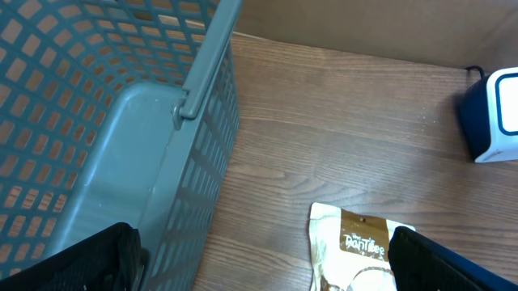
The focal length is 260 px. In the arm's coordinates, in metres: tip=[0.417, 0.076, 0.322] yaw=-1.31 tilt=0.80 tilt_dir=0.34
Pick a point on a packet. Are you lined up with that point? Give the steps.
Packet: at (350, 235)
Where the gripper would land if it went straight down: (274, 239)
Gap right in the picture ~ 0.106 m
Gap up in the picture ~ 0.006 m
Picture right, in the arm's axes = (cos(yaw), sin(yaw)) = (cos(-1.31), sin(-1.31)) = (0.258, -0.966)
Picture up, in the arm's axes = (-sin(yaw), cos(yaw)) = (0.966, 0.258)
Move = gap right * picture right + gap up * picture up = 0.106 * (0.258, -0.966) + 0.006 * (0.966, 0.258) = (0.033, -0.101) m
Goal = tip + move = (0.417, 0.076) + (0.033, -0.101) = (0.450, -0.025) m
Length of the move = sqrt(0.033**2 + (-0.101)**2) = 0.106 m
Lined up (within 0.02 m)? 0.106 >= 0.02, so no
